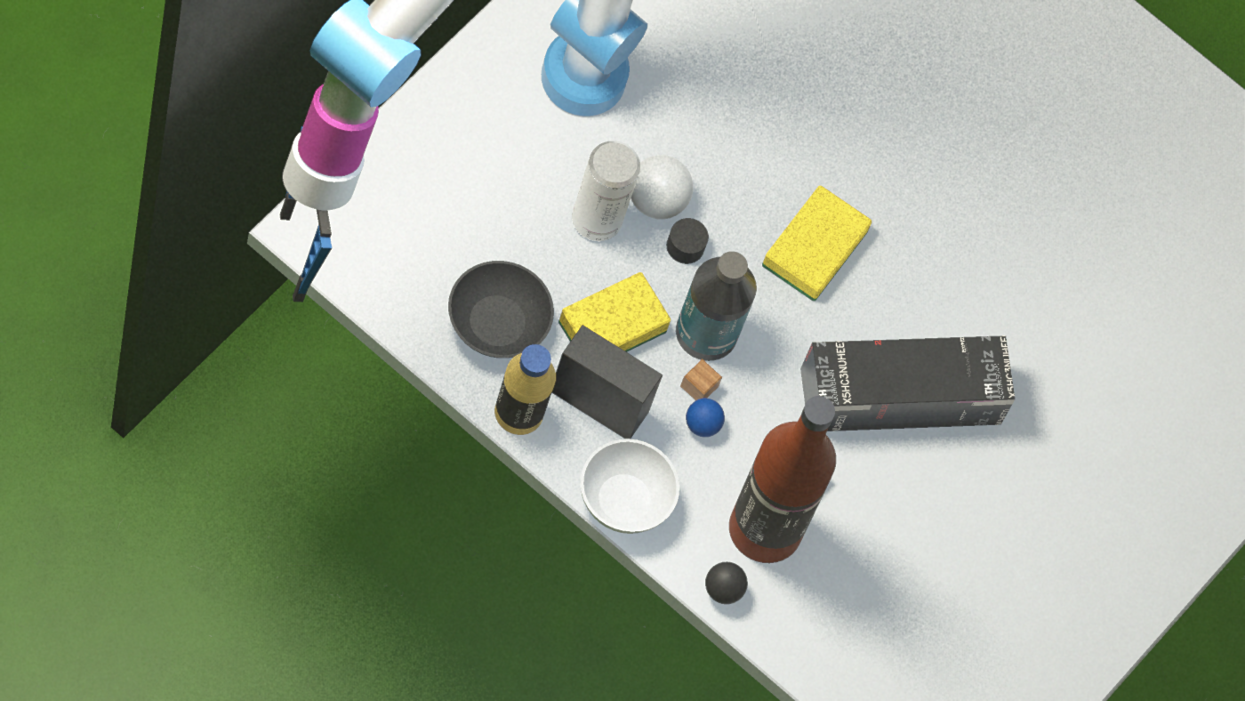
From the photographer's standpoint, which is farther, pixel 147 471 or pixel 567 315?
pixel 147 471

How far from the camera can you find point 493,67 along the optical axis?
5.088m

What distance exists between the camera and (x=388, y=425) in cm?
568.0

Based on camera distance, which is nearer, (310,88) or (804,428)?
(804,428)

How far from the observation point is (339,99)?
4.441m

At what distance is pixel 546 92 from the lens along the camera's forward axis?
5.076m

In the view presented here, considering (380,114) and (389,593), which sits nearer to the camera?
(380,114)

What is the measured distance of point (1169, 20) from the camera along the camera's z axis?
19.880 ft

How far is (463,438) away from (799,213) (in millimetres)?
784

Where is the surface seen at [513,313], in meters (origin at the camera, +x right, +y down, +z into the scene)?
(-0.111, -0.038, 4.970)

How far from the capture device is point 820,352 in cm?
493.1

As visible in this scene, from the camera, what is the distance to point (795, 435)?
4688 mm

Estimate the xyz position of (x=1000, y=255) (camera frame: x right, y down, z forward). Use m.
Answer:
(0.395, -0.099, 5.084)

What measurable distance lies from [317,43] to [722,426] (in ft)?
2.426

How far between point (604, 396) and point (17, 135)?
116.4 centimetres

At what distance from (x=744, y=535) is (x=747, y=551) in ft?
0.092

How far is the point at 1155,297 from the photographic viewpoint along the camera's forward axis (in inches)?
200.41

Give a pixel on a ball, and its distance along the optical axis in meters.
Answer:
(662, 187), 4.988 meters
